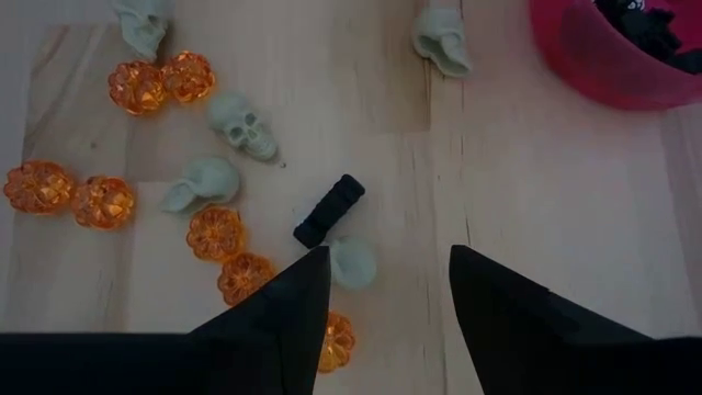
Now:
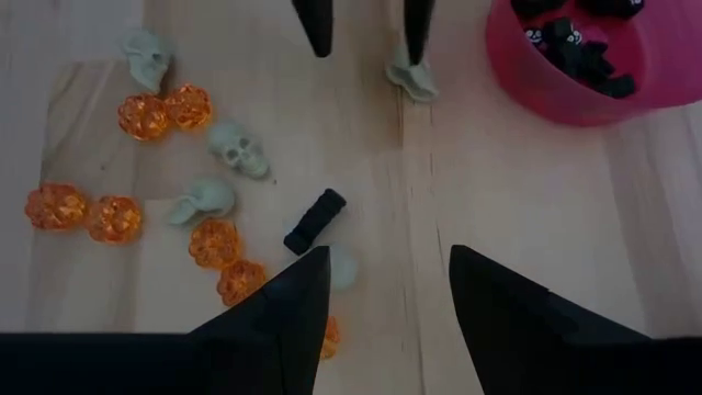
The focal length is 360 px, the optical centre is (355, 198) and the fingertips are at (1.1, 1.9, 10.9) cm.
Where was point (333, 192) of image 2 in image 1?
[351, 179]
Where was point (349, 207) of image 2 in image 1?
[368, 196]
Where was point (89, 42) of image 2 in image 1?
[77, 1]
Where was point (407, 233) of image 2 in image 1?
[432, 226]
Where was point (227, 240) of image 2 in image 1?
[230, 231]
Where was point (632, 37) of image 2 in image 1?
out of view
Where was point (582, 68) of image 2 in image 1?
[645, 41]
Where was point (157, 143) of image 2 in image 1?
[152, 117]
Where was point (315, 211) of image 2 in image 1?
[330, 199]
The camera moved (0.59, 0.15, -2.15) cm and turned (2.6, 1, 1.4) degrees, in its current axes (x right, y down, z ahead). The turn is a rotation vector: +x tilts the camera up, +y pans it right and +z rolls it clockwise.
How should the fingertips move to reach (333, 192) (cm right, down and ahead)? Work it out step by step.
Match in image 1: (351, 179)
Lens distortion: small
Corrected for the turn = (351, 179) rotated by (-2.6, -1, -1.4) degrees = (344, 196)
Disparity in x = 344 - 333 = 11 px
Pixels from centre = 344 - 355 = -11 px
Depth = (focal length * move right - pixels from centre * move ahead) / disparity = (360 * 0.59 - (-11) * (-2.15)) / 11 = (212.4 - 23.65) / 11 = 188.75 / 11 = 17.2 cm
Right of the camera = (x - centre x) * depth / focal length = (333 - 355) * 17.2 / 360 = -1.1 cm
Down from the camera = (y - centre y) * depth / focal length = (192 - 198) * 17.2 / 360 = -0.3 cm
Offset = (right, down, depth) - fingertips = (-1.1, -0.3, 17.2) - (1.1, 1.9, 10.9) = (-2.2, -2.2, 6.3) cm
Between the fingers? no
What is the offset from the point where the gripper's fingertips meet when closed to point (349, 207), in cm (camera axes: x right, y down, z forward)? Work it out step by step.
Match in image 1: (368, 196)
Lens distortion: small
Corrected for the turn = (368, 196) rotated by (-2.6, -1, -1.4) degrees = (362, 212)
Disparity in x = 362 - 349 = 13 px
Pixels from centre = 362 - 355 = 7 px
Depth = (focal length * move right - pixels from centre * move ahead) / disparity = (360 * 0.59 - 7 * (-2.15)) / 13 = (212.4 - (-15.05)) / 13 = 227.45 / 13 = 17.5 cm
Right of the camera = (x - centre x) * depth / focal length = (349 - 355) * 17.5 / 360 = -0.3 cm
Down from the camera = (y - centre y) * depth / focal length = (207 - 198) * 17.5 / 360 = 0.4 cm
Offset = (right, down, depth) - fingertips = (-0.3, 0.4, 17.5) - (1.1, 1.9, 10.9) = (-1.4, -1.5, 6.6) cm
Between the fingers? no
